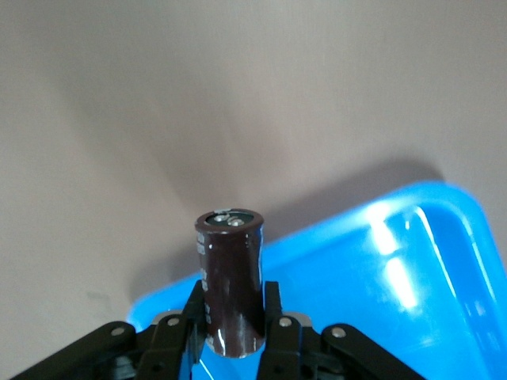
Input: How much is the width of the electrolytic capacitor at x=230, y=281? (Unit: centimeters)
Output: 2.6 cm
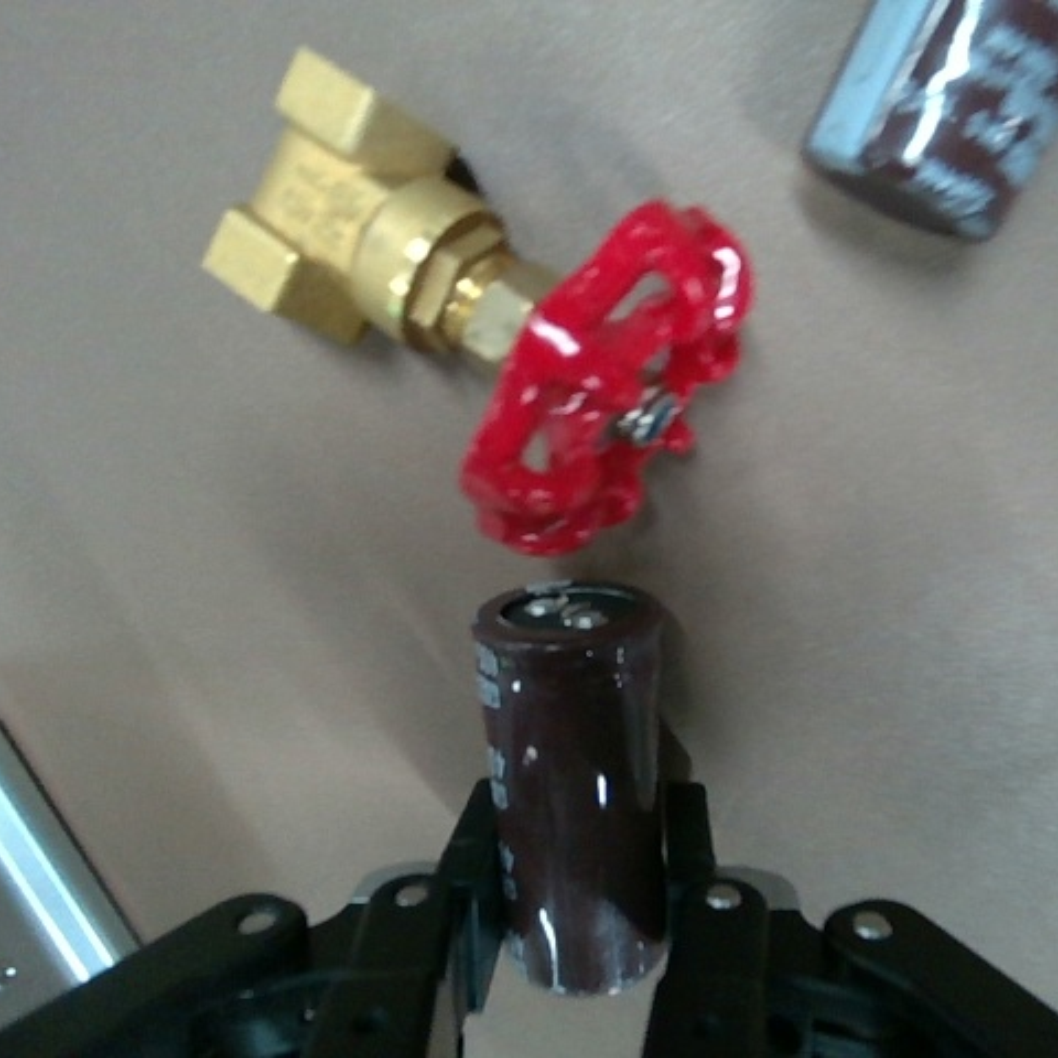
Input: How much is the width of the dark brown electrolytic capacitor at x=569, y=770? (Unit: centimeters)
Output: 2.6 cm
